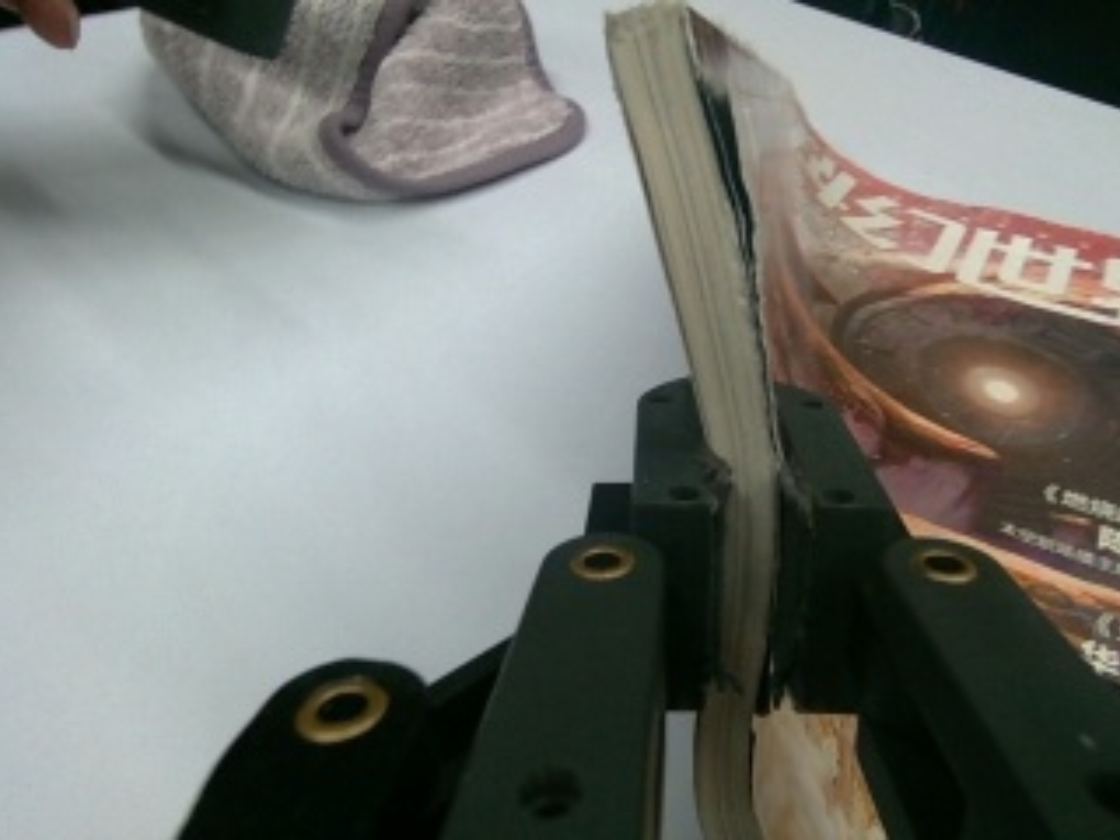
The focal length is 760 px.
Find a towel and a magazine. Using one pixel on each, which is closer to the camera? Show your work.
Towel: pixel (404, 106), depth ≈ 28.5 cm
Magazine: pixel (1027, 348), depth ≈ 23.1 cm
Depths: 23.1 < 28.5
Closer: magazine
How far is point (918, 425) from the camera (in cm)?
20.2
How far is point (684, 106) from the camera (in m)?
0.080
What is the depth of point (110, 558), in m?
0.162
